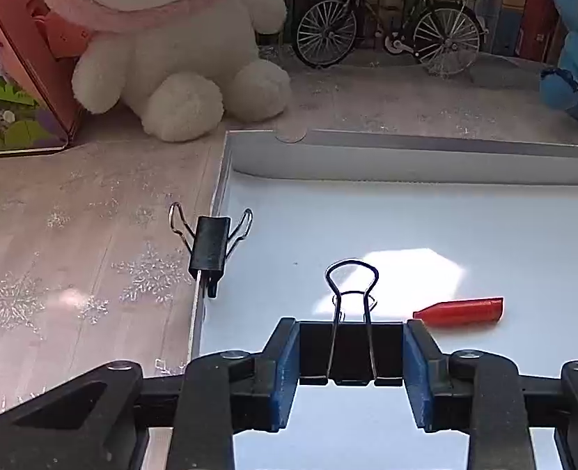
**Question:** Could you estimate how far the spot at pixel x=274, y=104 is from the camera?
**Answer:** It's 37.0 cm away.

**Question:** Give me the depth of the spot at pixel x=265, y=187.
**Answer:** 30.9 cm or so.

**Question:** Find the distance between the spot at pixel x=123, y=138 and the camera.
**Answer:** About 35.1 cm.

